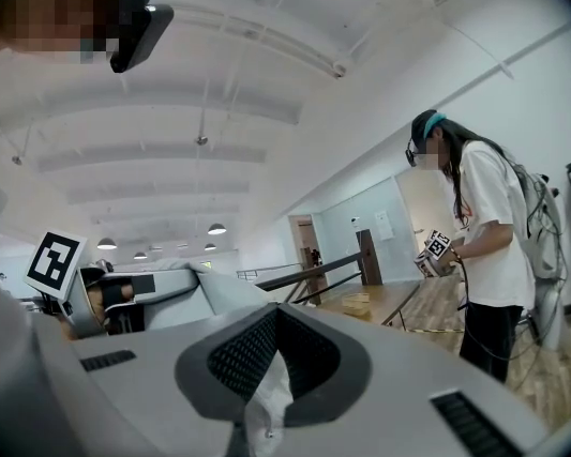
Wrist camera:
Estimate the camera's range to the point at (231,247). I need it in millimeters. 7963mm
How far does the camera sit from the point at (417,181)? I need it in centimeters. 299.5cm
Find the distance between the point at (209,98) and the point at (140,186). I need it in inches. 138.2in
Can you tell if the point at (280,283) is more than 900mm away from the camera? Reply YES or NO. YES
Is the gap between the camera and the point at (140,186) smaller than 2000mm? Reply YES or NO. NO
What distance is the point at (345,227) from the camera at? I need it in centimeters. 479.5cm
